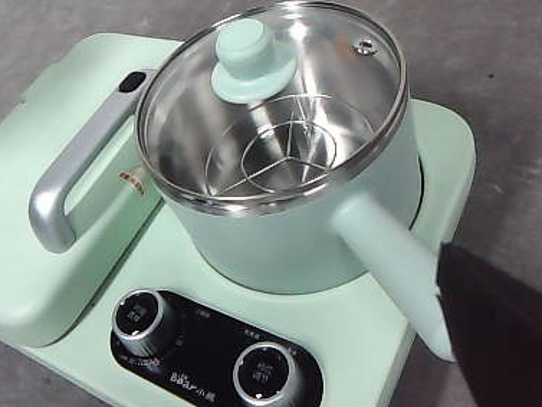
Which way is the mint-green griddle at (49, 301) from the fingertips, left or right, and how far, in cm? Left: 9.7 cm
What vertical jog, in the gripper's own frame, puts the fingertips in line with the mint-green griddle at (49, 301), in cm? Down: 17.5 cm
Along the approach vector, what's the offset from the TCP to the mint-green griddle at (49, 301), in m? Approx. 0.218 m
